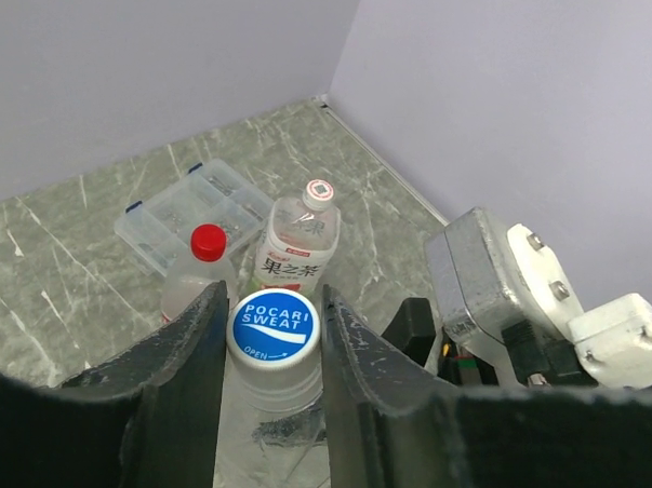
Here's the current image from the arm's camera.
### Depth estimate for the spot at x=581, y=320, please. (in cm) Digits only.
12.2

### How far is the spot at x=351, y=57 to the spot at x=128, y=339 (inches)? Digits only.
25.8

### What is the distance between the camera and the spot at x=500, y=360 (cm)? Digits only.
14.4

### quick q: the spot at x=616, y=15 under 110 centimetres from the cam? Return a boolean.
true

